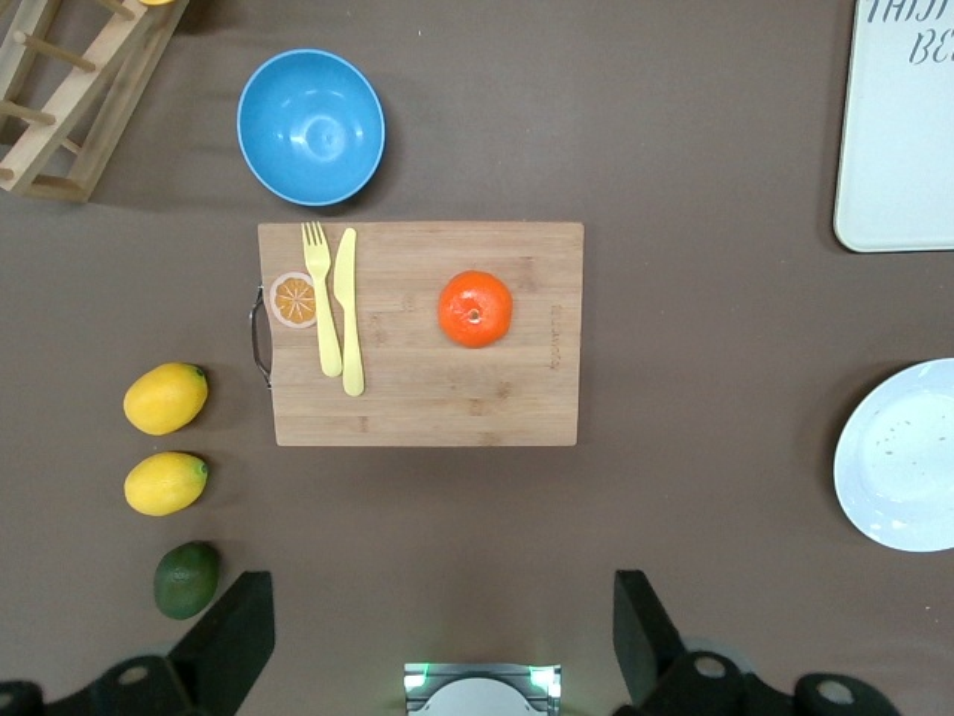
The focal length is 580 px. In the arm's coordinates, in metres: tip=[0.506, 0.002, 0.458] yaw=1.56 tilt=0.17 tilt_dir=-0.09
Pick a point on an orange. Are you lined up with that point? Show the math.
Orange: pixel (474, 305)
Spot straight below the gripper: (476, 322)
Gap right in the image ≈ -0.001 m
Gap up in the image ≈ 0.017 m
Image right, in the arm's axes = (cos(yaw), sin(yaw)) = (cos(1.56), sin(1.56)) = (0.011, 1.000)
Image up, in the arm's axes = (-sin(yaw), cos(yaw)) = (-1.000, 0.011)
Move = gap right * image right + gap up * image up = -0.001 * (0.011, 1.000) + 0.017 * (-1.000, 0.011) = (-0.017, -0.001) m
Goal = tip + move = (0.506, 0.002) + (-0.017, -0.001) = (0.489, 0.001) m
Distance to move = sqrt((-0.017)^2 + (-0.001)^2) = 0.017 m
Lined up (within 0.02 m)? 0.017 < 0.02, so yes
